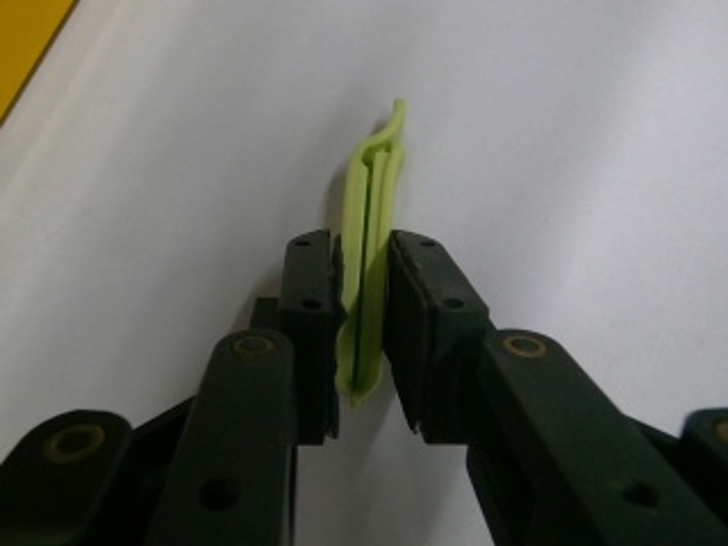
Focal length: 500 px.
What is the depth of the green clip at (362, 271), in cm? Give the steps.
Real span ≈ 5.5 cm
Endpoints: (350, 401), (377, 131)
Span in pixels = √((377 − 350)² + (401 − 131)²) = 271 px
Distance = focal length × real span ÷ span in pixels = 500 × 5.5 ÷ 271 = 10.1 cm
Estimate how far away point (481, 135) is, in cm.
12.1
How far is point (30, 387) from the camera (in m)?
0.116
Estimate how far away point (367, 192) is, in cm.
9.8
